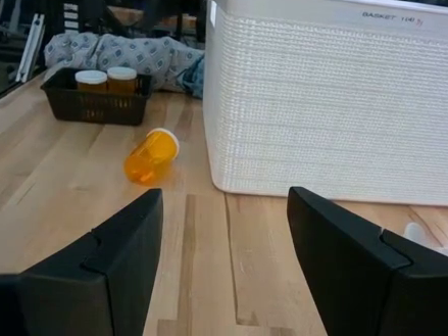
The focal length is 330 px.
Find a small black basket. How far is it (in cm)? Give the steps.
Position in the image: (77, 105)
Opposite edges: (44, 92), (146, 101)
Size in the image = √((146 − 44)² + (101 − 92)²) = 102 px
True size ≈ 14.5 cm
Distance = focal length × true size ÷ size in the image = 330 × 14.5 ÷ 102 = 46.9 cm
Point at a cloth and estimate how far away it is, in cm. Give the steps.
Position in the image: (158, 56)
Opposite edges: (45, 56), (192, 64)
Size in the image = √((192 − 45)² + (64 − 56)²) = 147 px
True size ≈ 26.8 cm
Distance = focal length × true size ÷ size in the image = 330 × 26.8 ÷ 147 = 60.2 cm
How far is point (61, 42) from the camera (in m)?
0.599
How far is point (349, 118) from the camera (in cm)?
33.3
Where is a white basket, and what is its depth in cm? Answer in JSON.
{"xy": [367, 92], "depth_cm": 31.7}
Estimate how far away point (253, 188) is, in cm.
38.2
